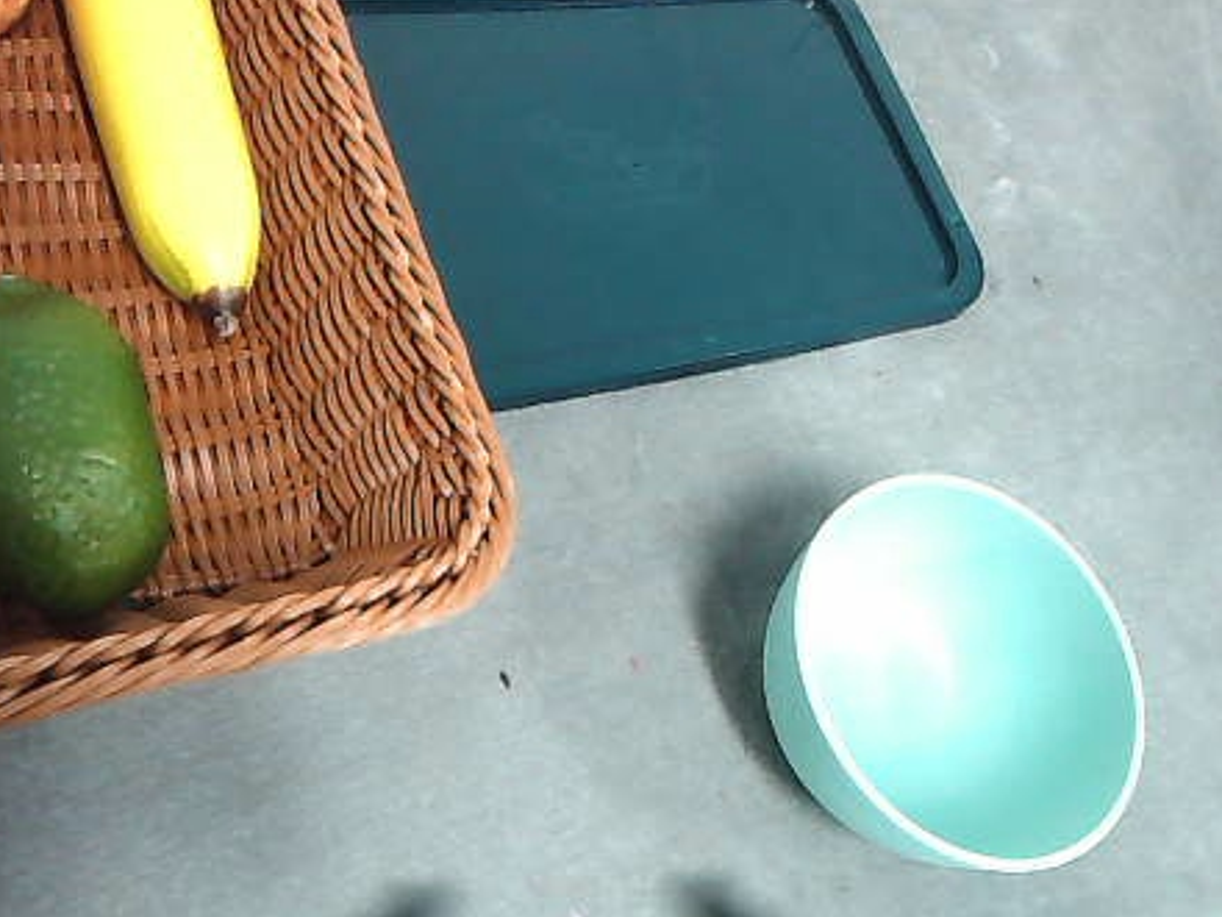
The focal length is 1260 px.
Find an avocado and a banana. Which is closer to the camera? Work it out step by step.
Avocado: at (45, 443), depth ≈ 28.4 cm
Banana: at (162, 109), depth ≈ 34.2 cm
Compare the depths: 28.4 < 34.2
Closer to the camera: avocado
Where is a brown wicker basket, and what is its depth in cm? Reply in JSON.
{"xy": [406, 359], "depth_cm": 33.1}
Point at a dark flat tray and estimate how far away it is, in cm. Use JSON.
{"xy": [640, 179], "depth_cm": 45.2}
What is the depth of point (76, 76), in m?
0.375
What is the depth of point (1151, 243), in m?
0.554
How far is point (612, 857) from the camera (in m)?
0.362
